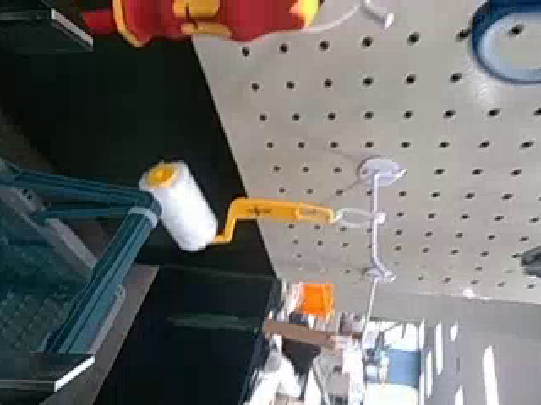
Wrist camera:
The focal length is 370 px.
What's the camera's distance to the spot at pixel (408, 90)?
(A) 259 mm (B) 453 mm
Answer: A
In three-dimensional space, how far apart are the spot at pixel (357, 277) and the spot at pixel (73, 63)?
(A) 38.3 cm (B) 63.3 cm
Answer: A
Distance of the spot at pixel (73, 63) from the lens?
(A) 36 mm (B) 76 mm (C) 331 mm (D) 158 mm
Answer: C
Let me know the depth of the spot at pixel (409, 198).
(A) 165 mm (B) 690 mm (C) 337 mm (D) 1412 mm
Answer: C
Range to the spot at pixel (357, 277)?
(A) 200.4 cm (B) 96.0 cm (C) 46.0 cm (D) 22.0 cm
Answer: C
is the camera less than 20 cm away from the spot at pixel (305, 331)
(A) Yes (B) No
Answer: B
